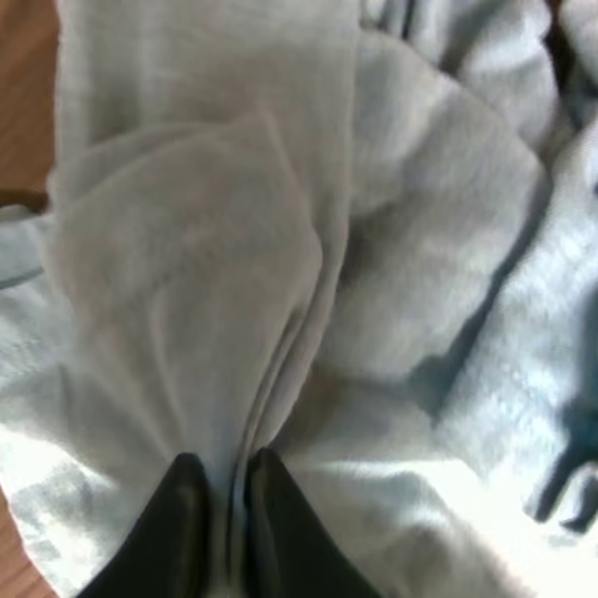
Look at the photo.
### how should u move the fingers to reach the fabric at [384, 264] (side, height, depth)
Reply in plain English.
You'd move 34mm to the right, 29mm up and 36mm forward.

